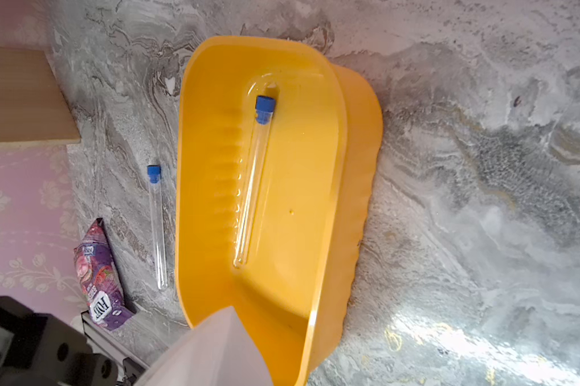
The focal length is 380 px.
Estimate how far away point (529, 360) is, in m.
0.222
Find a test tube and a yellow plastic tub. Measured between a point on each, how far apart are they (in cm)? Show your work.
Test tube: pixel (265, 103), depth: about 31.7 cm
Yellow plastic tub: pixel (288, 291), depth: about 35.1 cm
Difference in the image plane: about 15.1 cm
Depth difference = 35.1 - 31.7 = 3.4 cm
Total distance = sqrt(difference in the image plane^2 + depth difference^2) = sqrt(15.1^2 + 3.4^2) = 15.5 cm
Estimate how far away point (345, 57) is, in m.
0.273
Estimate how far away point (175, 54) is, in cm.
41.9
